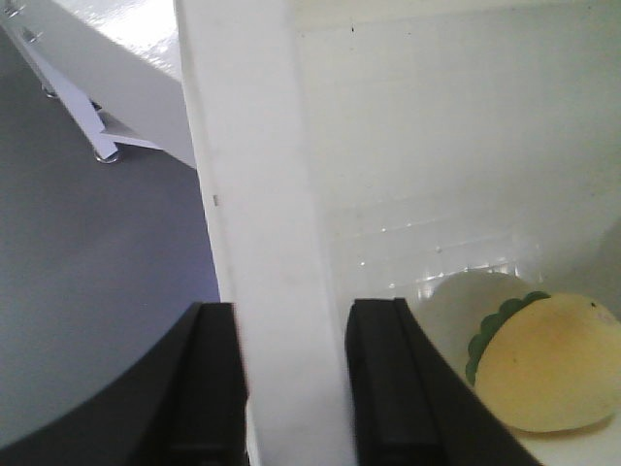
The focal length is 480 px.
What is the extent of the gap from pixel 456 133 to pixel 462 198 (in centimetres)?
4.4

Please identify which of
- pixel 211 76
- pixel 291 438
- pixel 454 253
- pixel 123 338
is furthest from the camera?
pixel 123 338

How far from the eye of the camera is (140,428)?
0.212ft

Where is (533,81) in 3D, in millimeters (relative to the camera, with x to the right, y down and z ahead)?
(162, -90, 331)

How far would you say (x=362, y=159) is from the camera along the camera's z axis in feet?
1.032

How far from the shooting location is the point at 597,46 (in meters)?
0.334

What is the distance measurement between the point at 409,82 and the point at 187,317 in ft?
0.865

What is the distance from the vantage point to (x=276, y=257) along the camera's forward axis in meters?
0.129

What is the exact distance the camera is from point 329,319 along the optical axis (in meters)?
0.118

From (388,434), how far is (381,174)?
10.13 inches

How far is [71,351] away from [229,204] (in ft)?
3.850

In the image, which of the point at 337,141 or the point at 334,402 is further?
the point at 337,141

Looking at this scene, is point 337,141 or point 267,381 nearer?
point 267,381

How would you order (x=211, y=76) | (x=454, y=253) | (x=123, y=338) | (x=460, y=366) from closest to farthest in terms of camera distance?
1. (x=211, y=76)
2. (x=460, y=366)
3. (x=454, y=253)
4. (x=123, y=338)

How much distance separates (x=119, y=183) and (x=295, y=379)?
4.145 ft

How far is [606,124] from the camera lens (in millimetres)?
342

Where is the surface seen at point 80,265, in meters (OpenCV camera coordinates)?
(-0.539, 0.134, 1.204)

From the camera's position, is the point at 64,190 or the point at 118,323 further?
the point at 64,190

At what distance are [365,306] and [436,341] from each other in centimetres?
22.2

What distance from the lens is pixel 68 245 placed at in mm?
1223

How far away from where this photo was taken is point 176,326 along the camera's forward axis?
0.096m

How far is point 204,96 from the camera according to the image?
0.474 feet

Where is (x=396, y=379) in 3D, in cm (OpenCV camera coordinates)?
(1.7, 2.8, 8.1)
